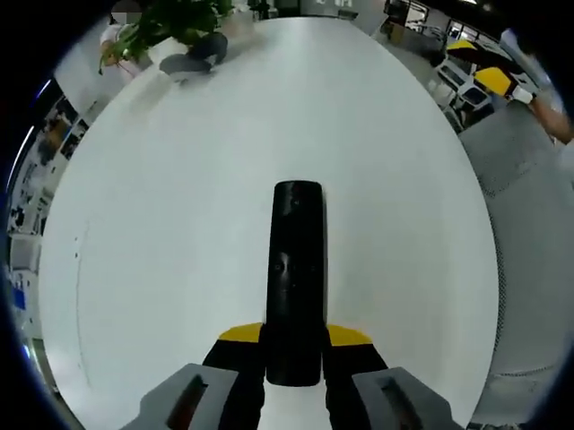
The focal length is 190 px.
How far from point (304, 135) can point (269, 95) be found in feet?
0.33

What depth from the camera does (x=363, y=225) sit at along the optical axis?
5.71 inches

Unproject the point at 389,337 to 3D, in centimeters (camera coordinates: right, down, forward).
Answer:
(7.1, 8.2, 11.6)

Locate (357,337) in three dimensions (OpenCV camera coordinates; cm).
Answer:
(3.2, 5.6, 8.5)

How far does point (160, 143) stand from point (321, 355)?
29.4 centimetres

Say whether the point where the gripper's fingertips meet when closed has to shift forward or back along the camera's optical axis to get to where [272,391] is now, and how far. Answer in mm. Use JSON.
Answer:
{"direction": "back", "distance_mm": 19}

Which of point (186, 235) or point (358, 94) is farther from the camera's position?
point (358, 94)

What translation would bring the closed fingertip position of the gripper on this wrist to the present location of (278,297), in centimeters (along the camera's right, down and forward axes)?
(-0.9, -1.0, -1.6)

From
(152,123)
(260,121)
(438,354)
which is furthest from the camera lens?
(152,123)

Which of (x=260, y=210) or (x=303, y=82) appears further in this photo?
(x=303, y=82)

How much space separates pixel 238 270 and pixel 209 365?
0.264 ft

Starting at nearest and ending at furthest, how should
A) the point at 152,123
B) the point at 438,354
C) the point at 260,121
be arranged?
the point at 438,354
the point at 260,121
the point at 152,123

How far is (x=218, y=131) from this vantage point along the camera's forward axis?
18.5 centimetres

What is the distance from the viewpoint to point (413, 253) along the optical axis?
0.447 feet

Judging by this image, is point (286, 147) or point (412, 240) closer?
point (412, 240)

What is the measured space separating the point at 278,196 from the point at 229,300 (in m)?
0.09

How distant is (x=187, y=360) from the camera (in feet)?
0.36

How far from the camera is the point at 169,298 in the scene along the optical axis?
0.13 m

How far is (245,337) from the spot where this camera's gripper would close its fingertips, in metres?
0.05

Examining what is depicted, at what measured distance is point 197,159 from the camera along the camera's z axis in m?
0.17

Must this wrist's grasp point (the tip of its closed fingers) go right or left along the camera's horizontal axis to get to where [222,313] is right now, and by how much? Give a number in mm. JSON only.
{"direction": "left", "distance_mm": 53}

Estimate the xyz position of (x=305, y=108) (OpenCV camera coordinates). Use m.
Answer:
(0.010, -0.145, 0.192)

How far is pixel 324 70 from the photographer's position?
0.23m

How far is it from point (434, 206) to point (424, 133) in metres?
0.11

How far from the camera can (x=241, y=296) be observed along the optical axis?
130mm

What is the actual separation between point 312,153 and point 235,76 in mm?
239

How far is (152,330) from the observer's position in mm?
118
